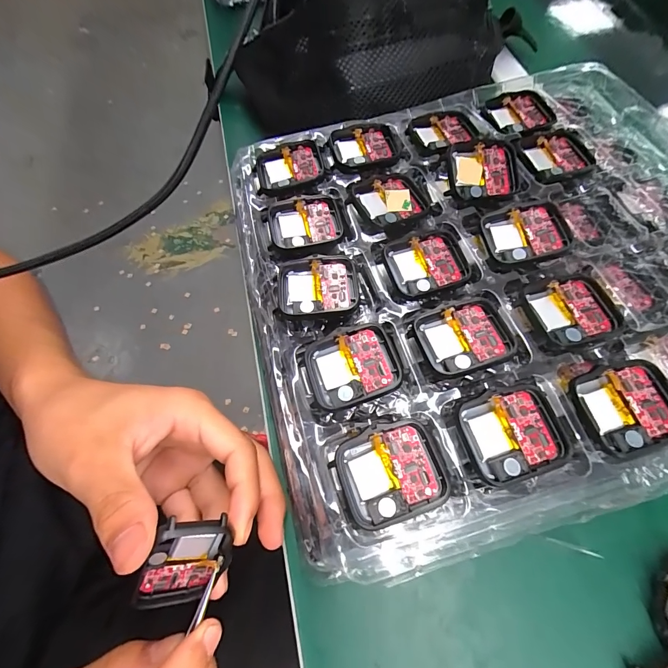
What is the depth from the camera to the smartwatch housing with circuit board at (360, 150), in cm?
23.2
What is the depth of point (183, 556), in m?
0.16
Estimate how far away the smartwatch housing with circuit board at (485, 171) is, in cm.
21.5
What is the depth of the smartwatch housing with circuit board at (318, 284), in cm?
19.1
